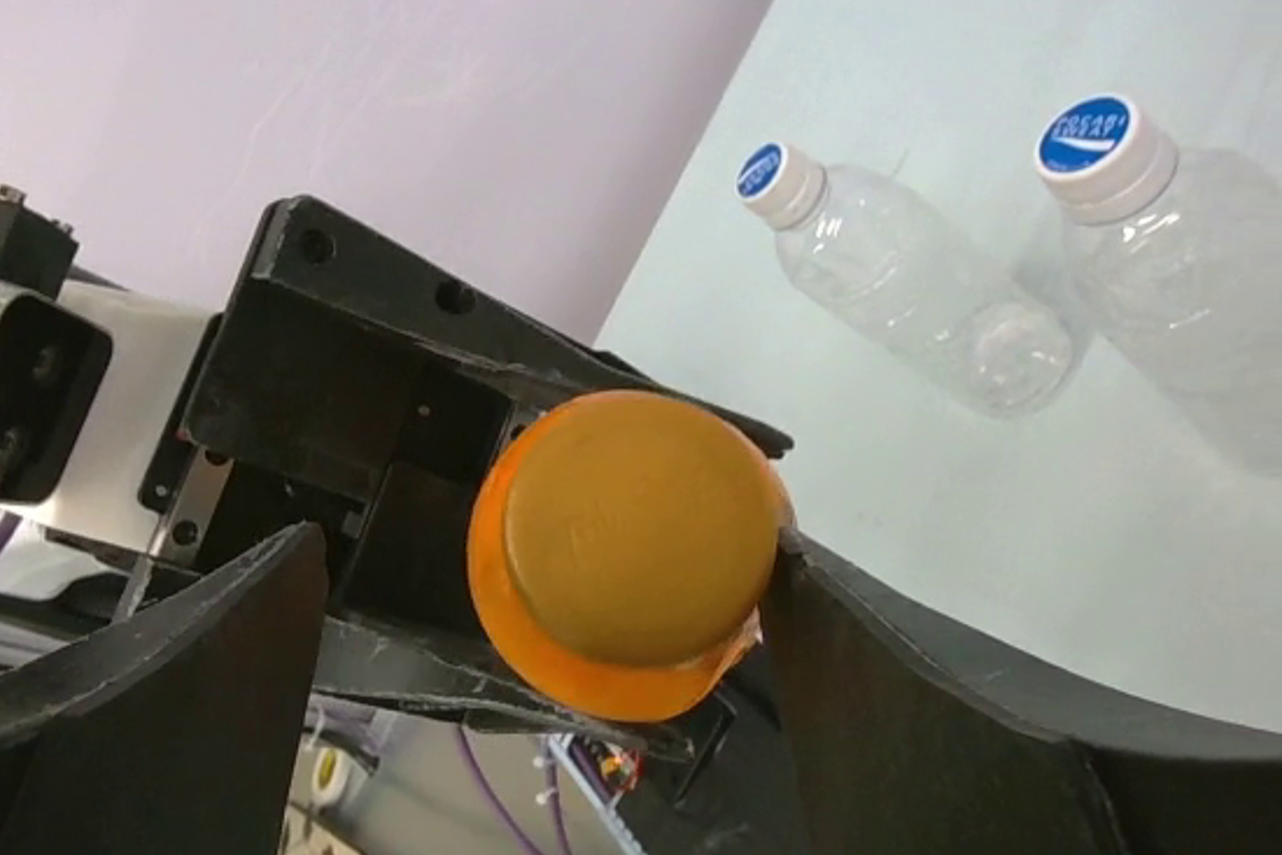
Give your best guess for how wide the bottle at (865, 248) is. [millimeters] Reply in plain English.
roughly 60 millimeters

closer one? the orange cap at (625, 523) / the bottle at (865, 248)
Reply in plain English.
I'd say the orange cap.

